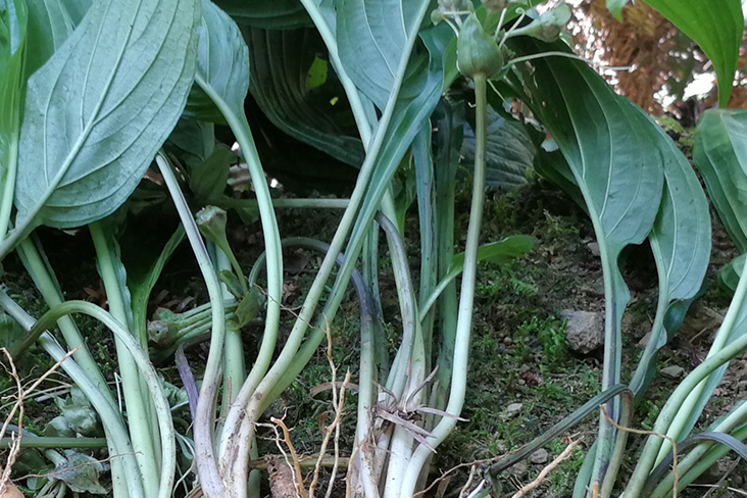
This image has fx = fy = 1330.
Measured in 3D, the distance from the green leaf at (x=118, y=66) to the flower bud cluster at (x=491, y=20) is 13.2 cm.
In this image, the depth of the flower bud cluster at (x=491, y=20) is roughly 46.4 cm.
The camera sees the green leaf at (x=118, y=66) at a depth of 47.9 cm.
